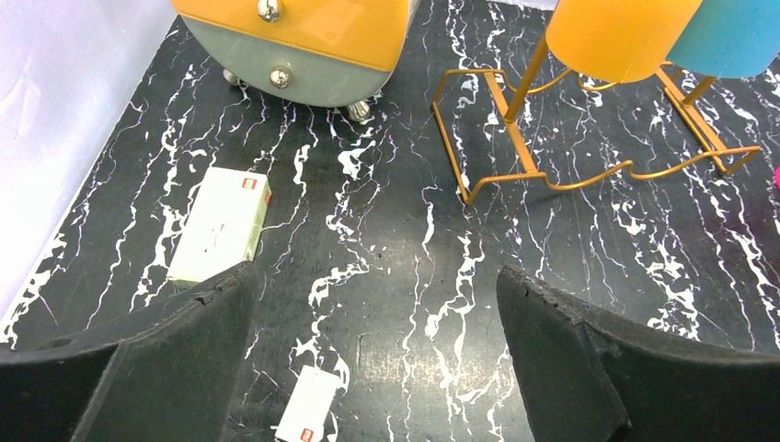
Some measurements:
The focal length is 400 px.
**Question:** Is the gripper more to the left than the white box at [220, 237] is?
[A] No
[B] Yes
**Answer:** A

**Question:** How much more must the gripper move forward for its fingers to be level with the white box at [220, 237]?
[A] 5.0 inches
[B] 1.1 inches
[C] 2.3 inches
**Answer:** A

